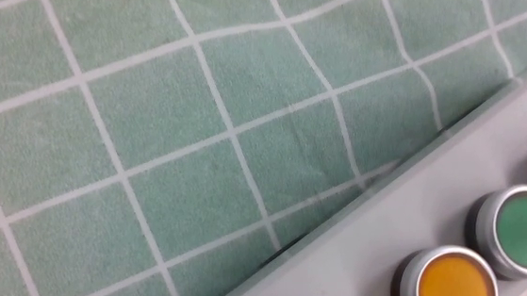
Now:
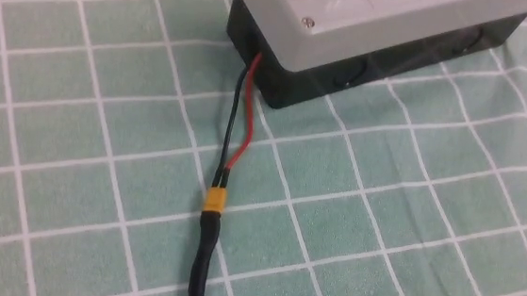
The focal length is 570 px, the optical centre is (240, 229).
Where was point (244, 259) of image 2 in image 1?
out of view
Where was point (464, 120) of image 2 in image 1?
out of view
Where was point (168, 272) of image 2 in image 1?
out of view
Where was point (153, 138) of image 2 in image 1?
out of view
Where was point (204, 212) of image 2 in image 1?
out of view
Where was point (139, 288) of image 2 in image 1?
out of view
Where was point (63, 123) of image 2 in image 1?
out of view
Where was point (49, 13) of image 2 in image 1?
out of view
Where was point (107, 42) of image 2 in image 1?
out of view
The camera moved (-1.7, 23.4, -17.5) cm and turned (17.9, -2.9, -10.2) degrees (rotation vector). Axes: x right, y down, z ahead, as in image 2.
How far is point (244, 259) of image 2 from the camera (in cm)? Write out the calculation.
In image 1: out of view, so can't triangulate
Depth by eye ≈ 30.8 cm
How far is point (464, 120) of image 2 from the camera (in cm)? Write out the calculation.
In image 1: out of view, so can't triangulate
Depth by eye ≈ 37.9 cm
